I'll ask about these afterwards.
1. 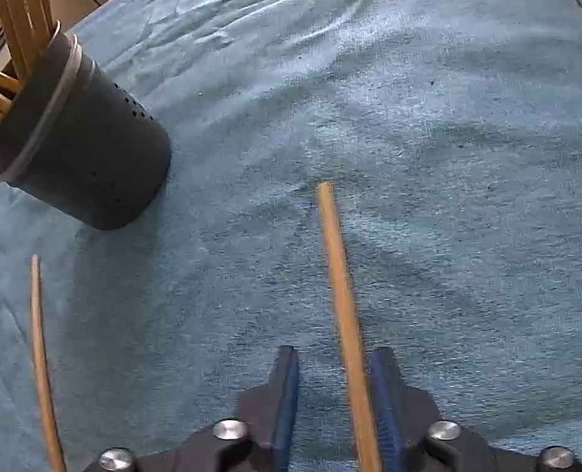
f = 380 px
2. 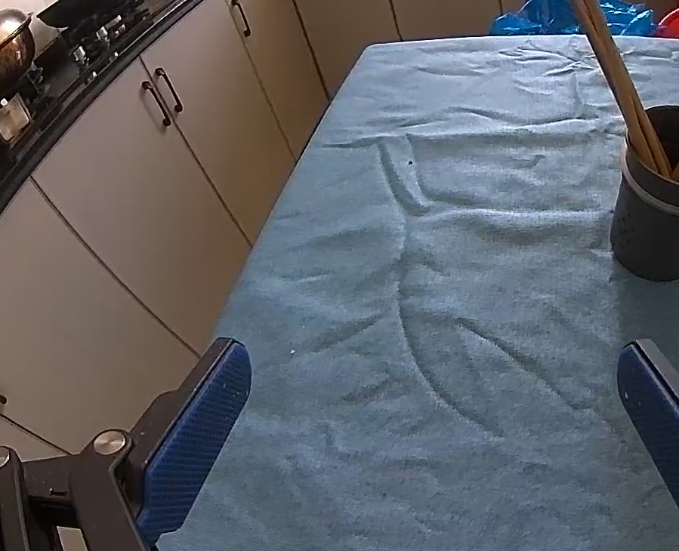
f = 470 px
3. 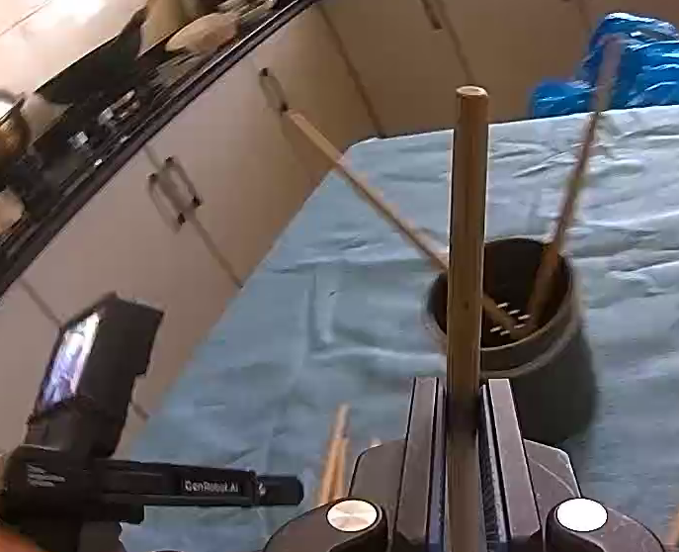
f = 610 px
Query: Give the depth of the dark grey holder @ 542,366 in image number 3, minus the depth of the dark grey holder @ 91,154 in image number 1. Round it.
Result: 5 inches
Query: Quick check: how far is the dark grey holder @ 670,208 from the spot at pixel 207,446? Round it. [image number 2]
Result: 10 inches
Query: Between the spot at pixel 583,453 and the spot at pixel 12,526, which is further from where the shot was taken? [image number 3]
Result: The spot at pixel 583,453
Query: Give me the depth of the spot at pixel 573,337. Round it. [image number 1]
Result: 4 inches
